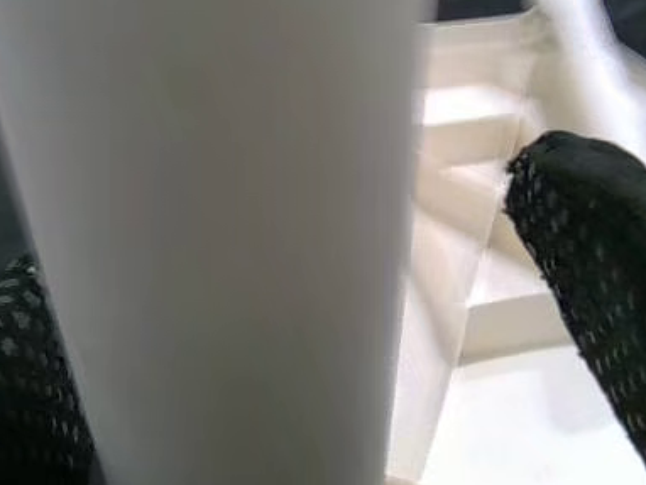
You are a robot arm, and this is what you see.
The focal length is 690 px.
- Where along the depth axis is the spot at column 293, row 436, counting from the camera (centimeters)?
= 7.2
- What distance is the spot at column 366, row 435 from the camera at (centimeters)?
= 8.1
- How far is the spot at column 344, row 65 from where the picture was taken (centimeters)?
= 6.0
- I'm wondering how far the spot at column 240, row 394 is from the spot at column 377, row 318. I need it in centimeters.
= 1.7
- Give me the range from the camera to the spot at column 377, row 318. I need it in centimeters.
= 7.3
- Are the camera and the spot at column 301, row 450 separated by more than 3.3 centimetres? Return a boolean.
= True
